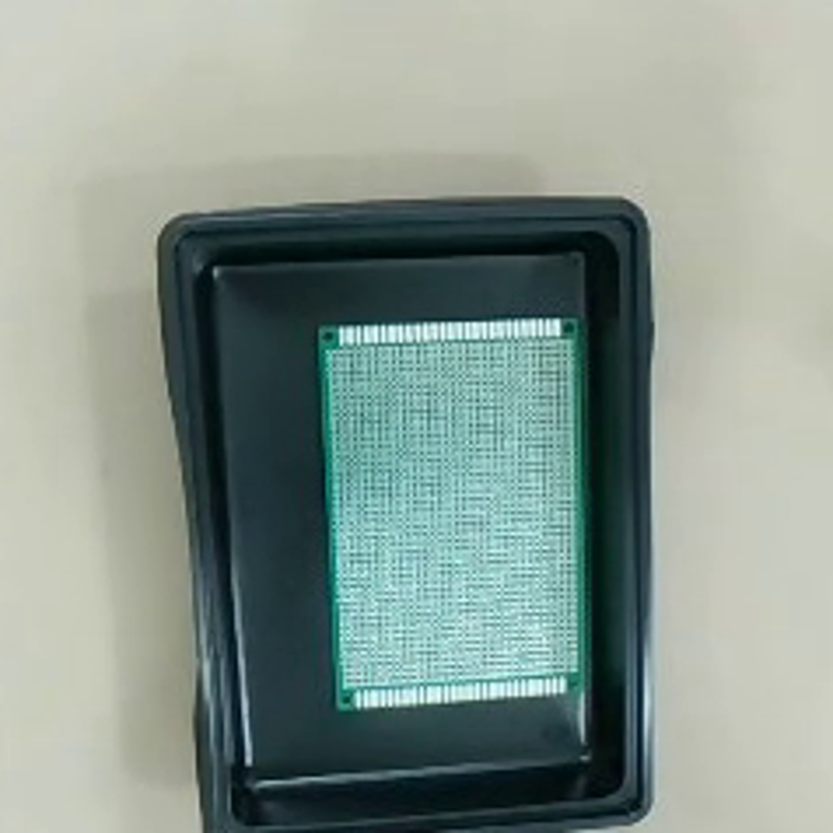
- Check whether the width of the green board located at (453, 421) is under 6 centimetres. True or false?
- False
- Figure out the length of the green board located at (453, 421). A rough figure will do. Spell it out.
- Twelve centimetres
